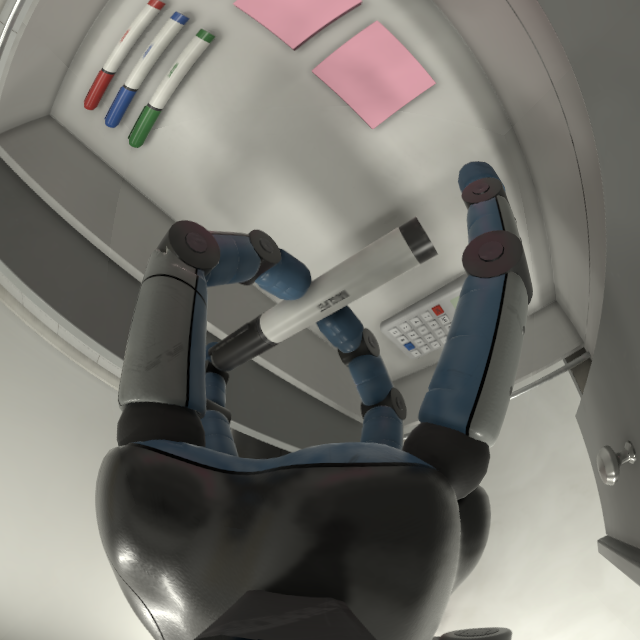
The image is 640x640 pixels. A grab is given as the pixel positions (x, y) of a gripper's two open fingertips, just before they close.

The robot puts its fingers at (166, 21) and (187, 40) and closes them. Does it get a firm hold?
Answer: No

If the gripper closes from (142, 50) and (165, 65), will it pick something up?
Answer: Yes

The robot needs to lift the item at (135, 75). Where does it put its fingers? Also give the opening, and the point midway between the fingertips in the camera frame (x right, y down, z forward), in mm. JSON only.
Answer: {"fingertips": [[133, 63], [156, 78]], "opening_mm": 37, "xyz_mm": [-168, -239, 143]}

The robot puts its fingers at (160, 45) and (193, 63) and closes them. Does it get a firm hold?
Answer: No

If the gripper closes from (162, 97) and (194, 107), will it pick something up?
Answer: No

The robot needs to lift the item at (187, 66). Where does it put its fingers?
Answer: [[157, 82], [182, 98]]

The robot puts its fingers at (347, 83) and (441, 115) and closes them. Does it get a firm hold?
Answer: No

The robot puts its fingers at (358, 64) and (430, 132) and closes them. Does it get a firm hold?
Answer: No

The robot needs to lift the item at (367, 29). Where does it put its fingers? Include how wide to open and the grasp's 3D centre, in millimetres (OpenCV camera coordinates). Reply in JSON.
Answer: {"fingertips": [[337, 40], [407, 110]], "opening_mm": 90, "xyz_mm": [46, -210, 163]}

